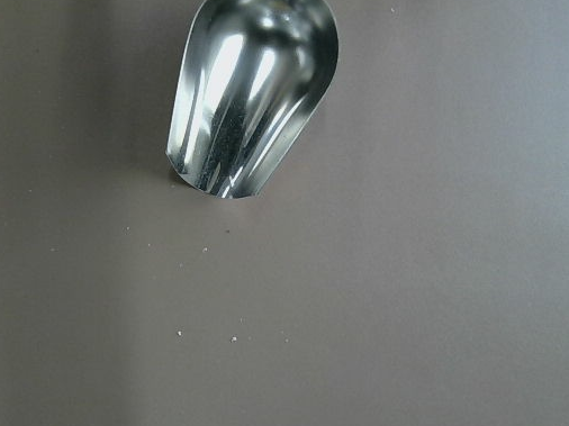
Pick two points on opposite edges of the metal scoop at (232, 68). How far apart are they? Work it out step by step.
Actual span ≈ 9.5 cm
Opposite edges: (183, 56), (325, 91)
Span in pixels = √((325 - 183)² + (91 - 56)²) = 146 px
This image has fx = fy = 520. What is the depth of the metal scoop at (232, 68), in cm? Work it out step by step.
Depth = focal length · actual span / span in pixels = 520 · 9.5 / 146 = 33.8 cm
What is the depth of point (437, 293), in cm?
38.3
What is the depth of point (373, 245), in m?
0.38
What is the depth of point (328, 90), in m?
0.38
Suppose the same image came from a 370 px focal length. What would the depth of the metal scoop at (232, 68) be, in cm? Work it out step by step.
Depth = focal length · actual span / span in pixels = 370 · 9.5 / 146 = 24.1 cm
